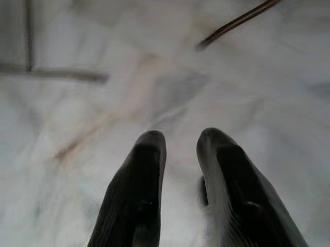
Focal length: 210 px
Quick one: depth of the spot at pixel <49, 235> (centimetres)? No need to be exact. 75 centimetres or so.
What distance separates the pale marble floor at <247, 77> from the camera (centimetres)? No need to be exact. Somewhere near 79 centimetres.
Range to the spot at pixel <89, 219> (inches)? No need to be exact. About 28 inches from the camera.
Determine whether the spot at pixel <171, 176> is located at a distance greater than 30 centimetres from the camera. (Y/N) Y
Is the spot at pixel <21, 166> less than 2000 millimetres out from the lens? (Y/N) Y
